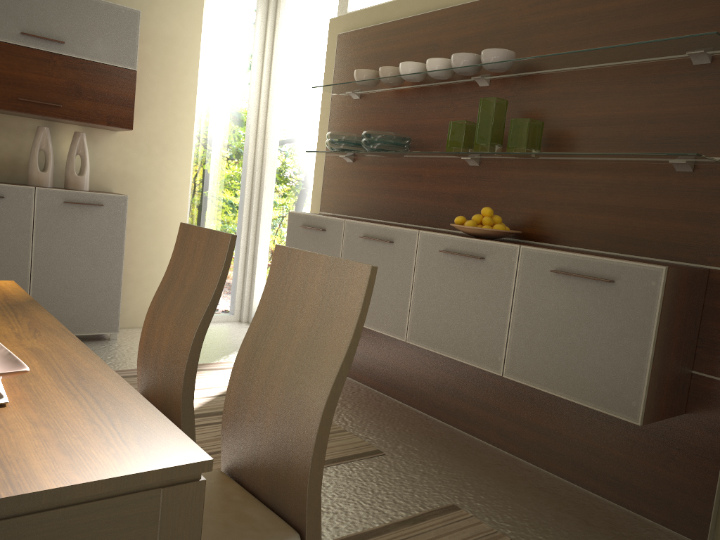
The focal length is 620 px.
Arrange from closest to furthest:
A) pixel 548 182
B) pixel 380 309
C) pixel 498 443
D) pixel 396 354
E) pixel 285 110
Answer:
pixel 548 182
pixel 498 443
pixel 380 309
pixel 396 354
pixel 285 110

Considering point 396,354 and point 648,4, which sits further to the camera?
point 396,354

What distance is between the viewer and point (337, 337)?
50.2 inches

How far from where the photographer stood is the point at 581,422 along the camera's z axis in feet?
9.04

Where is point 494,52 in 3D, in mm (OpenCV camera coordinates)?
(628, -1015, 2908)

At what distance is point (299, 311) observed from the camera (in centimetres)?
139

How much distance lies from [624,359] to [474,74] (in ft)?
5.26

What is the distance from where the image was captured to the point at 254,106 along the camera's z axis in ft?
17.1

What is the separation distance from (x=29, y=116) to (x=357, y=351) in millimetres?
2579

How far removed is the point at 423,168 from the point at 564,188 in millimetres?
940

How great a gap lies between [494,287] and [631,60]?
1.08 meters

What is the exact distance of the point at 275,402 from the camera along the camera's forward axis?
134 cm

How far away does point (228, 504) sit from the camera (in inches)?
51.5

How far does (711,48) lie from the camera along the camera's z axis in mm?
2278

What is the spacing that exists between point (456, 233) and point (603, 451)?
121 cm

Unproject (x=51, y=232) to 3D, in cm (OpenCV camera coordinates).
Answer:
(-198, -24, 400)

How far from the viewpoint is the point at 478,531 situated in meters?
2.27

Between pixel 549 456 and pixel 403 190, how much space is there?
1.68m

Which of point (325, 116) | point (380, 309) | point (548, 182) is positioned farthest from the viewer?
point (325, 116)

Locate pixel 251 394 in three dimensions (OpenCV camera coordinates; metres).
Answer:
(-0.25, 0.28, 1.41)

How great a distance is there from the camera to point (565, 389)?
2.43 m

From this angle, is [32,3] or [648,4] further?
[32,3]

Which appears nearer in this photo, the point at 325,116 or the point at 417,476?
the point at 417,476
